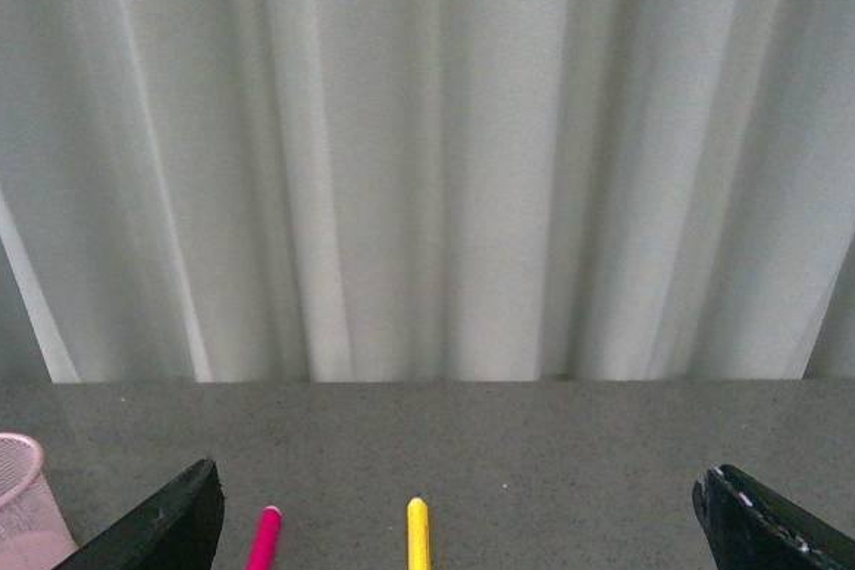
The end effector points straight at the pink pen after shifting 0.112 m to the left and 0.272 m down.
